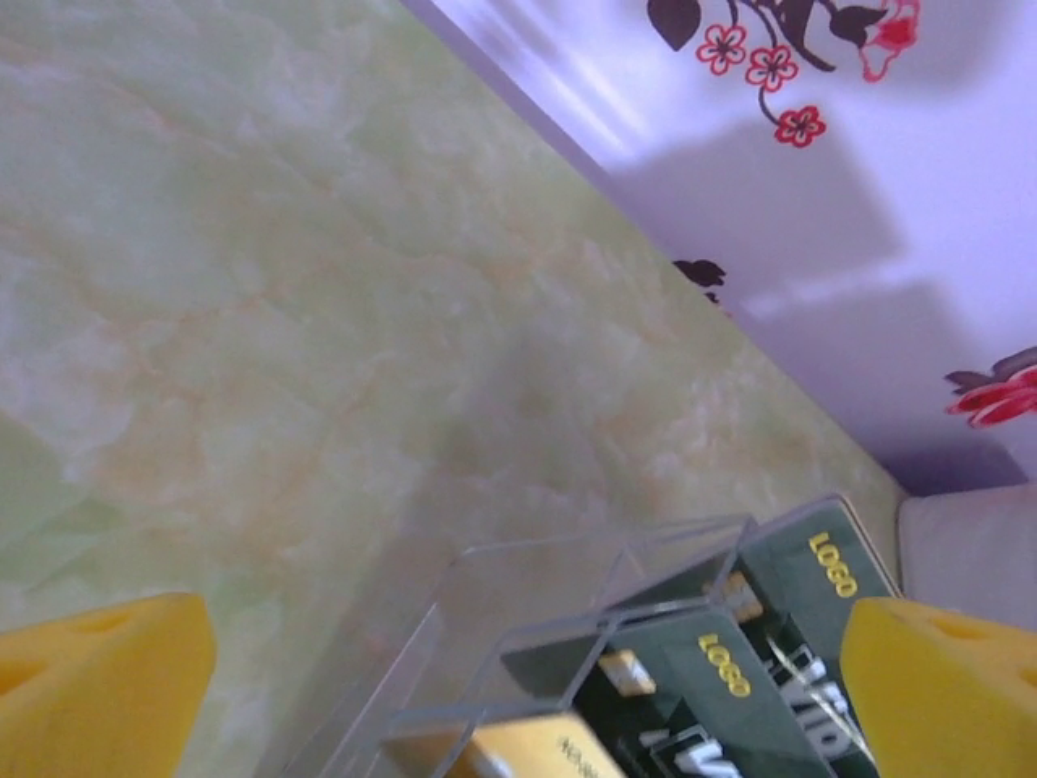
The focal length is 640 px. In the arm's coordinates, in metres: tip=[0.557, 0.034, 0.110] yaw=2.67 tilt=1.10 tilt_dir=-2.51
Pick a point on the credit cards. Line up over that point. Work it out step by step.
Credit cards: pixel (716, 681)
Where the gripper would land: (286, 611)
Gap right in the image: about 0.052 m
Gap up in the image: about -0.013 m
Image right, in the arm's axes = (cos(yaw), sin(yaw)) = (cos(2.67), sin(2.67)) = (-0.891, 0.454)
Image up, in the arm's axes = (-sin(yaw), cos(yaw)) = (-0.454, -0.891)
Move = gap right * image right + gap up * image up = 0.052 * (-0.891, 0.454) + (-0.013) * (-0.454, -0.891) = (-0.040, 0.035) m
Target = tip + move = (0.557, 0.034) + (-0.040, 0.035) = (0.517, 0.069) m
Length of the move = sqrt((-0.040)^2 + 0.035^2) = 0.053 m
Lined up before moving (within 0.02 m)? 0.053 >= 0.02, so no
